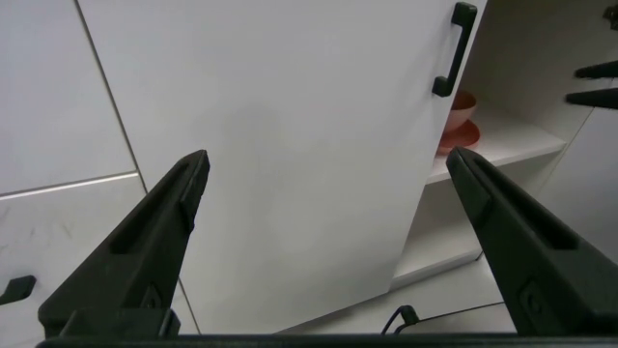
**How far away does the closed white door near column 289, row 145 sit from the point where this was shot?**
33.6 centimeters

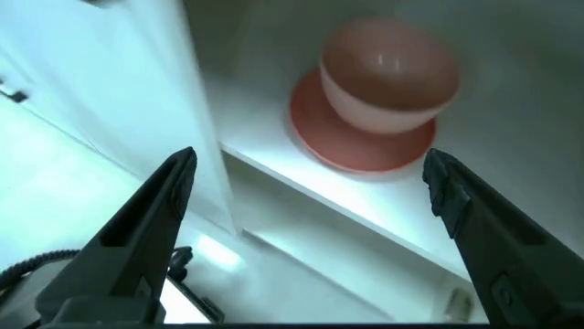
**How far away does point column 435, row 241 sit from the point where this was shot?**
26.0 centimeters

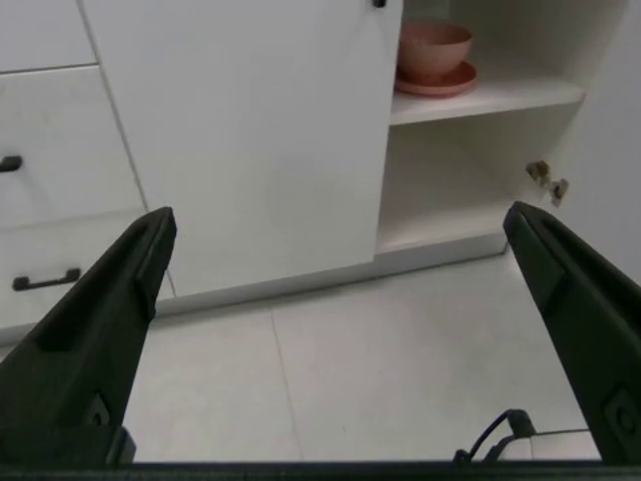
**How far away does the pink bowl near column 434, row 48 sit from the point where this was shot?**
71.0 centimeters

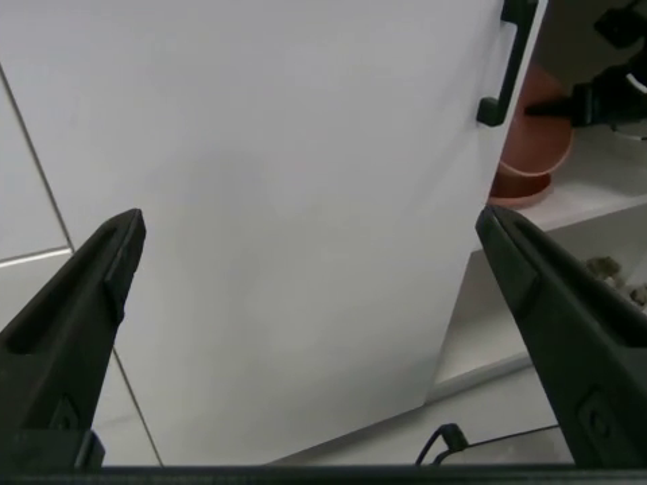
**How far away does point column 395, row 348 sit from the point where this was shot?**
52.0 centimeters

